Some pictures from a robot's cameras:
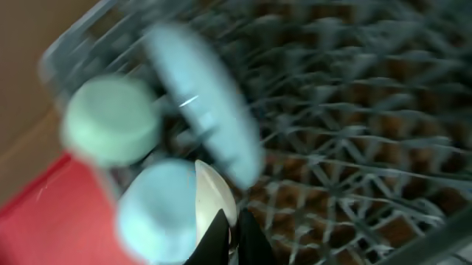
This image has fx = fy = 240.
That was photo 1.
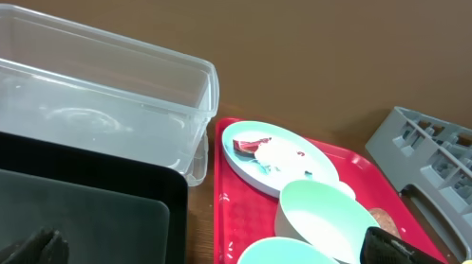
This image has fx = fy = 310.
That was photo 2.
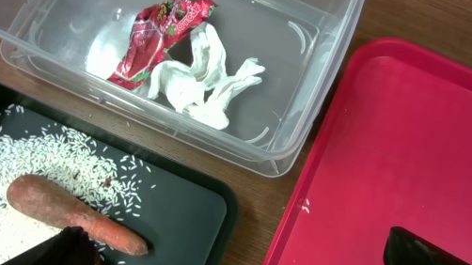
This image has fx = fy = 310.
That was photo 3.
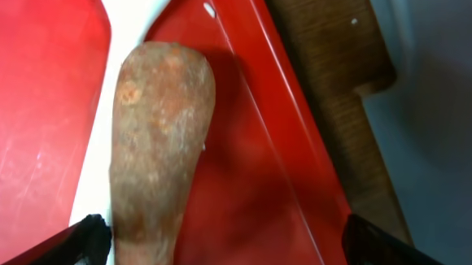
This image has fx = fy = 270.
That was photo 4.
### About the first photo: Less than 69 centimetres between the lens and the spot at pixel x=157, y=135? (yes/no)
Yes

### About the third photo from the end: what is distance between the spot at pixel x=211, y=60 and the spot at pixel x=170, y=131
It comes to 28.7 centimetres.

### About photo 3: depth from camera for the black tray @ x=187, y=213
The black tray @ x=187, y=213 sits about 28.5 centimetres away.

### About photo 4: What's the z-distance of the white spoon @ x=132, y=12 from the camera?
Estimated at 10.1 centimetres.

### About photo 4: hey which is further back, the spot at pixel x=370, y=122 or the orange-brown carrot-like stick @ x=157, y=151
The spot at pixel x=370, y=122 is further.

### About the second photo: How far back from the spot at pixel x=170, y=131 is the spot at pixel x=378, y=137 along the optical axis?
30.1 centimetres farther.

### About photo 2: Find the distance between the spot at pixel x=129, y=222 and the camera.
I'd estimate 29.7 centimetres.

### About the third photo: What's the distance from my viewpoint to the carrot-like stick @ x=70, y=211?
It's 25.7 centimetres away.

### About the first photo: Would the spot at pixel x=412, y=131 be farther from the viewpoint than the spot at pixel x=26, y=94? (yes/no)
No

